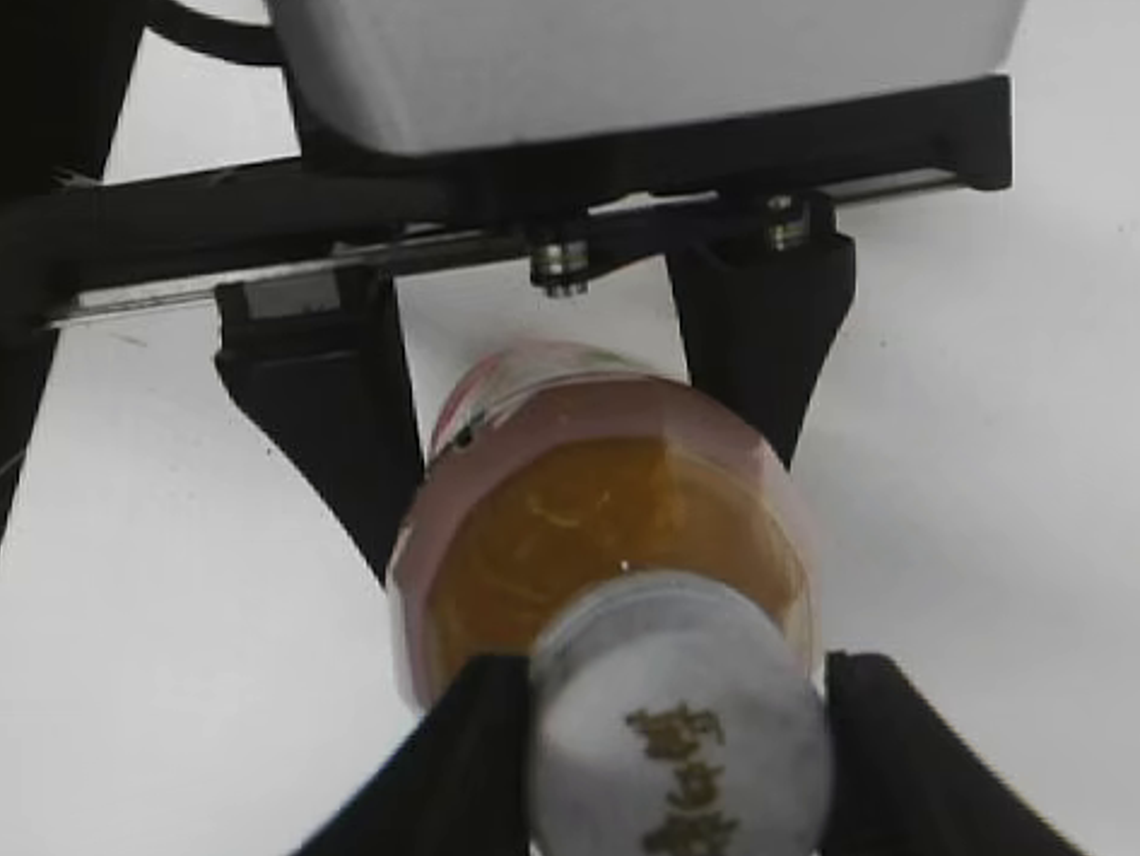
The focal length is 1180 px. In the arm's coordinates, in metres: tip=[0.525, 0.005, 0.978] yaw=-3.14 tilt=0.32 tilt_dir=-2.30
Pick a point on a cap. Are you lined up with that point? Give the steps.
Cap: at (683, 784)
Spot straight below the gripper: (681, 744)
Offset right in the picture ≈ -0.003 m
Offset up in the picture ≈ 0.004 m
Picture right, in the arm's axes = (cos(yaw), sin(yaw)) = (cos(-3.14), sin(-3.14)) = (-1.000, -0.002)
Picture up, in the arm's axes = (-sin(yaw), cos(yaw)) = (0.002, -1.000)
Move = offset right * picture right + offset up * picture up = -0.003 * (-1.000, -0.002) + 0.004 * (0.002, -1.000) = (0.003, -0.004) m
New position = tip + move = (0.525, 0.005) + (0.003, -0.004) = (0.528, 0.001) m
Length of the move = sqrt(0.003^2 + (-0.004)^2) = 0.005 m
Lined up (within 0.02 m)? 0.005 < 0.02, so yes
